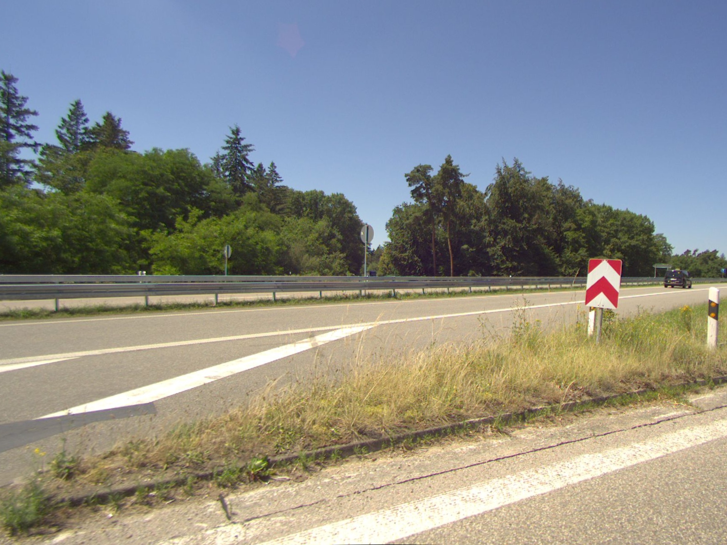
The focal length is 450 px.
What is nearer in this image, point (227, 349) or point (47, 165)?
point (227, 349)

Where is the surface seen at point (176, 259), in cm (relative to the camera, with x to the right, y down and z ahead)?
(-1707, -115, 4215)

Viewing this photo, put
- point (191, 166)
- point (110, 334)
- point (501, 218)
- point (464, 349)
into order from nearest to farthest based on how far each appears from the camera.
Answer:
point (464, 349)
point (110, 334)
point (191, 166)
point (501, 218)

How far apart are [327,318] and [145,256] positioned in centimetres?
3772

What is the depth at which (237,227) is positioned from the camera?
48.0 m

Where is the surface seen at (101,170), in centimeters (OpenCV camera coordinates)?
(-2706, -1018, 4807)

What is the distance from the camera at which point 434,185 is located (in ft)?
251

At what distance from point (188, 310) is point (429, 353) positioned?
7904 millimetres

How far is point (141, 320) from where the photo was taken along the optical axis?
9515 mm

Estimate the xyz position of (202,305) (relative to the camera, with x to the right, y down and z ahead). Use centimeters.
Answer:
(-427, 84, 1219)

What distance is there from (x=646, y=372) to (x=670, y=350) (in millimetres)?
777

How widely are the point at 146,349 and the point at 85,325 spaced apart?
2.71 meters

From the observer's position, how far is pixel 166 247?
40.8 m

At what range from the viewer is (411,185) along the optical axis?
78.7 meters

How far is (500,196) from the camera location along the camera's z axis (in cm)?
7477

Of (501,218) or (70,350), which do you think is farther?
(501,218)

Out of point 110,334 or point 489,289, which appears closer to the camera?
point 110,334

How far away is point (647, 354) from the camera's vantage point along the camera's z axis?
5653 mm

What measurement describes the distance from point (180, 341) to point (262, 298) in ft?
23.5

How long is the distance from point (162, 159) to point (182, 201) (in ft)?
14.3

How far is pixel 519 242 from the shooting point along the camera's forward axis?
73848 mm

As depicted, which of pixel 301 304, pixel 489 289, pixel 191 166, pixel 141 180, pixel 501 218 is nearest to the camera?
pixel 301 304

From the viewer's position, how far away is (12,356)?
608 cm
